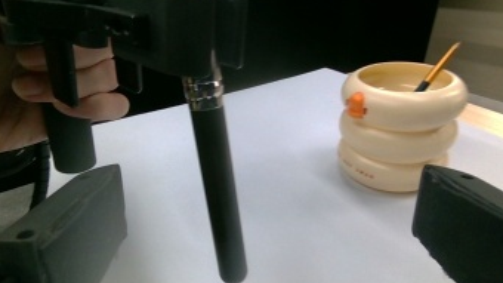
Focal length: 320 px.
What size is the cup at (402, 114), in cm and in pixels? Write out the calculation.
Physical span ≈ 12.7 cm
Opposite edges: (396, 192), (407, 62)
Apparent span = √((407 - 396)² + (192 - 62)²) = 130 px
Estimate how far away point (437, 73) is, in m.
0.287
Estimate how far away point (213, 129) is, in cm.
10.6
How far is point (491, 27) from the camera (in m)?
1.247
